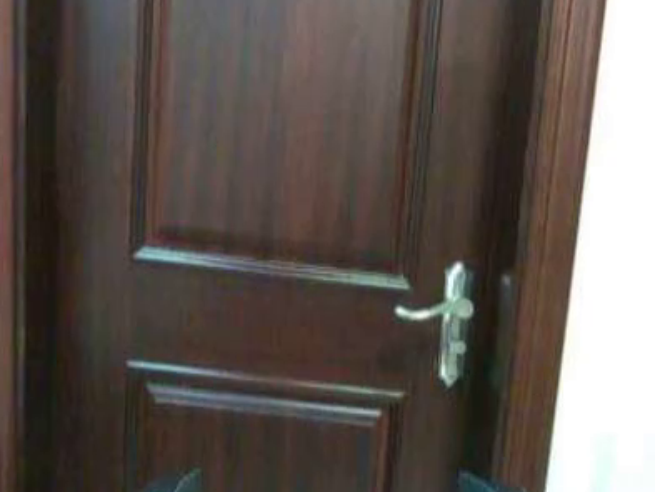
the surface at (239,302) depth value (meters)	0.860
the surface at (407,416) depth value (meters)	0.883
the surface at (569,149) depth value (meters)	0.756
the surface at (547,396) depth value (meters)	0.768
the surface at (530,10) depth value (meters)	0.807
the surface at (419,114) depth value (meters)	0.861
